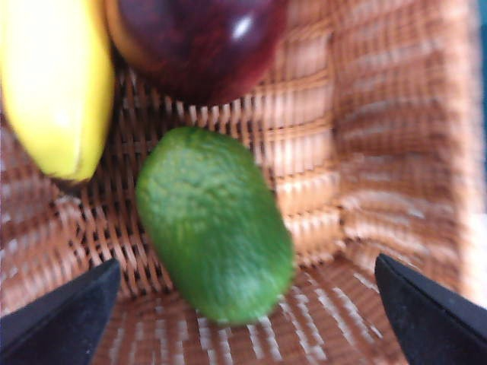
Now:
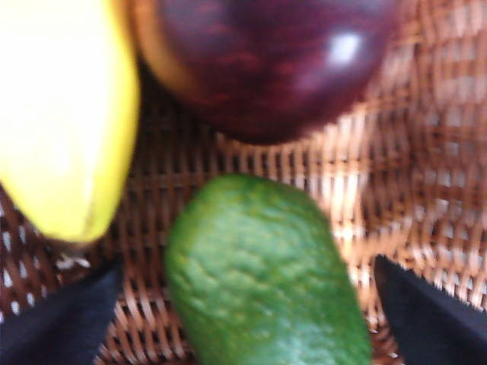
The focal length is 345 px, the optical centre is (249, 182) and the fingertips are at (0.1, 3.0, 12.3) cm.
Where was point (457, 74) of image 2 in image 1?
[358, 53]
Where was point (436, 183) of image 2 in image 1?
[352, 140]
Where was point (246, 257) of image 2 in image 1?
[186, 173]
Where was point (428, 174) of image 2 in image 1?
[346, 134]
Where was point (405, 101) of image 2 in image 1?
[325, 79]
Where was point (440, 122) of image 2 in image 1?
[350, 92]
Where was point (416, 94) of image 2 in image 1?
[333, 73]
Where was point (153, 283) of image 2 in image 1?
[133, 229]
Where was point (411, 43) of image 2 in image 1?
[326, 34]
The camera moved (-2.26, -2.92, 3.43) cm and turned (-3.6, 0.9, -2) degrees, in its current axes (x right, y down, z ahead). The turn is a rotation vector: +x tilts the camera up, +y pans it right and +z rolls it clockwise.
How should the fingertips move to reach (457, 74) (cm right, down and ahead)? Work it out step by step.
In image 1: (358, 53)
Lens distortion: small
With the camera's turn undone = (358, 53) rotated by (3.6, -0.9, 2) degrees = (360, 32)
Parallax in x = 360 - 457 = -97 px
Pixels from centre = 360 - 249 = 111 px
Depth = (focal length * move right - pixels from centre * move ahead) / parallax = (345 * (-2.26) - 111 * 3.43) / (-97) = (-779.7 - 380.73) / (-97) = -1160.43 / (-97) = 12.0 cm
Right of the camera = (x - centre x) * depth / focal length = (457 - 249) * 12.0 / 345 = 7.2 cm
Down from the camera = (y - centre y) * depth / focal length = (74 - 182) * 12.0 / 345 = -3.8 cm
Offset = (right, down, depth) - fingertips = (7.2, -3.8, 12.0) - (0.1, 3.0, 12.3) = (7.1, -6.8, -0.3) cm
Between the fingers? no
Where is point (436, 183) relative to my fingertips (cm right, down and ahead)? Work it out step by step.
In image 1: (352, 140)
Lens distortion: small
With the camera's turn undone = (352, 140) rotated by (3.6, -0.9, 2) degrees = (349, 122)
Parallax in x = 349 - 436 = -87 px
Pixels from centre = 349 - 249 = 100 px
Depth = (focal length * move right - pixels from centre * move ahead) / parallax = (345 * (-2.26) - 100 * 3.43) / (-87) = (-779.7 - 343) / (-87) = -1122.7 / (-87) = 12.9 cm
Right of the camera = (x - centre x) * depth / focal length = (436 - 249) * 12.9 / 345 = 7.0 cm
Down from the camera = (y - centre y) * depth / focal length = (183 - 182) * 12.9 / 345 = 0.0 cm
Offset = (right, down, depth) - fingertips = (7.0, 0.0, 12.9) - (0.1, 3.0, 12.3) = (6.9, -3.0, 0.6) cm
Between the fingers? no
